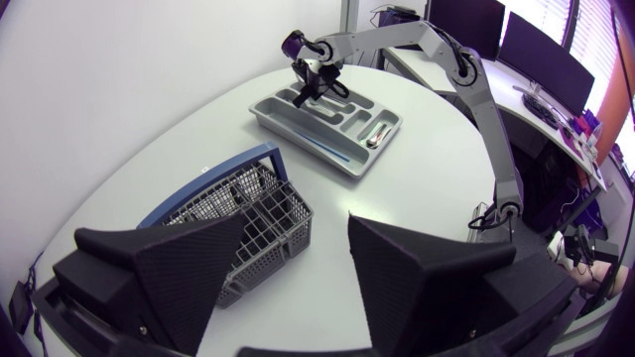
Estimate the camera's range to point x=267, y=93. I need it in mm. A rough figure will do. Just the number.
762
Along the viewing direction, how far away is point x=478, y=208? I need it in mm. A rough figure will do. Just the number.
407
Is the separation between point x=201, y=181 and the camera under 120 millimeters?
No
I need to know which is nearer the camera, point x=218, y=112 or point x=203, y=151.
point x=203, y=151
Estimate how far from the lens point x=433, y=141 is. I need it in mm. A rough figure will do. Just the number.
602
How far is point x=201, y=181 to point x=478, y=208? I need it in mm. A rough figure will do. Just the number.
552
Does the gap between the lens and point x=315, y=164 exceed 290 millimeters?
Yes
